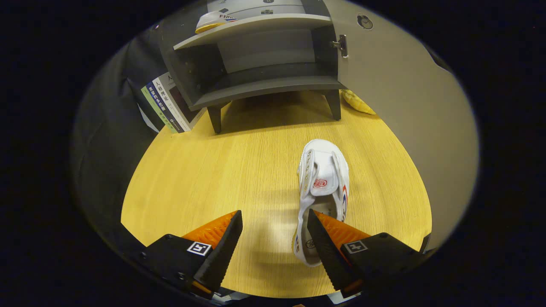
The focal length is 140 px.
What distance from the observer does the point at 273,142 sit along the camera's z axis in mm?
318

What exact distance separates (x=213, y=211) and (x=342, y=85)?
38.1 centimetres

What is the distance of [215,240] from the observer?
8.1 centimetres

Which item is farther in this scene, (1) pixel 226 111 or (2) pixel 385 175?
(1) pixel 226 111

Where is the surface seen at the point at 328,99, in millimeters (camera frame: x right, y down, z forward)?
(123, -163, 288)

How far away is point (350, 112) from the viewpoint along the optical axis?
13.49 inches

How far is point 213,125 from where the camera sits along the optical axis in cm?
35.5

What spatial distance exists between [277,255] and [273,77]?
0.411 metres

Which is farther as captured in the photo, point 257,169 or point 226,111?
point 226,111

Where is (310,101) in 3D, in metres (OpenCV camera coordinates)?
(0.109, -0.215, 0.410)

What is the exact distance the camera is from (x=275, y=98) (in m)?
0.460

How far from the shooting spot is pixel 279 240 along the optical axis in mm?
183

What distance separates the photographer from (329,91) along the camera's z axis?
0.270 meters

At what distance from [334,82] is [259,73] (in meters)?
0.226

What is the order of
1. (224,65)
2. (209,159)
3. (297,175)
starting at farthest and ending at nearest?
(224,65)
(209,159)
(297,175)

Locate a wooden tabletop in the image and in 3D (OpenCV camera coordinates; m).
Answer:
[239,170], at (-0.078, 0.028, 0.283)

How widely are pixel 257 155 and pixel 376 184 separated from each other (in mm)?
251

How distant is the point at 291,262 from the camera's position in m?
0.154
